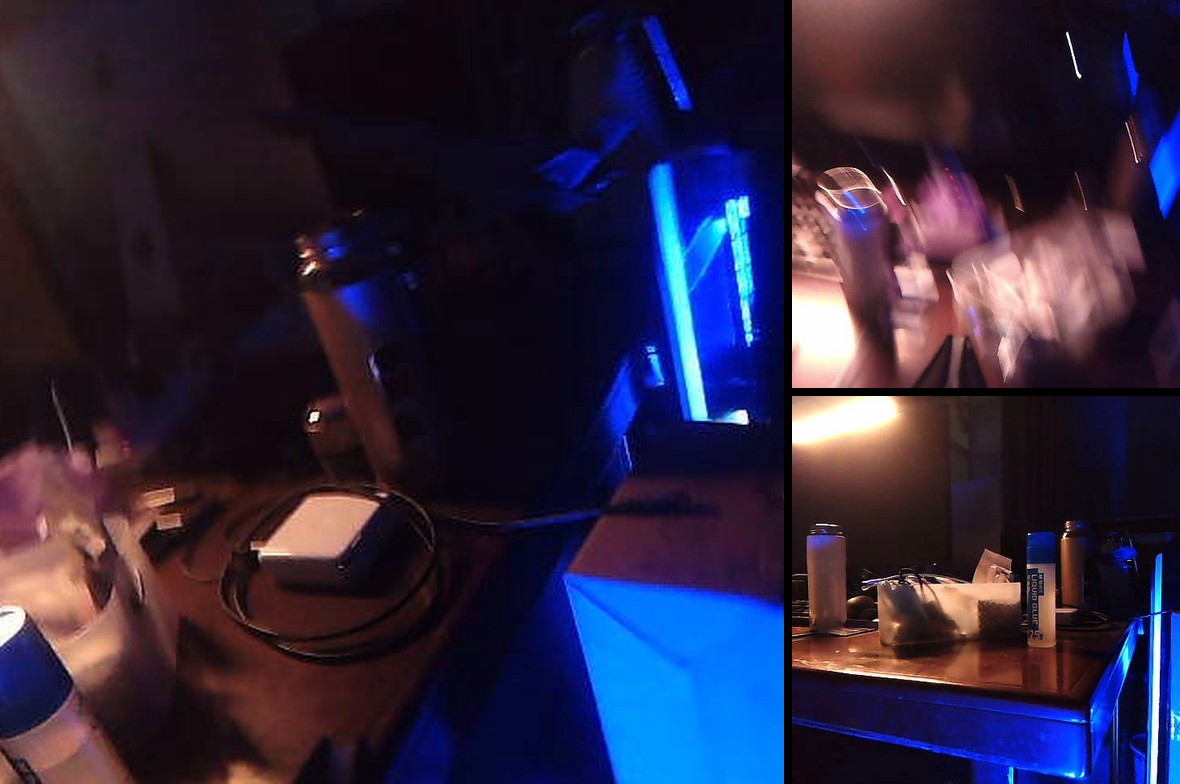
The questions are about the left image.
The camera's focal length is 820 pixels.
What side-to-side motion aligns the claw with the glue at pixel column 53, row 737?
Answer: left: 150 mm
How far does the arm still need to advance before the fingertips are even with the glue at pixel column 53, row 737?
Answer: 167 mm
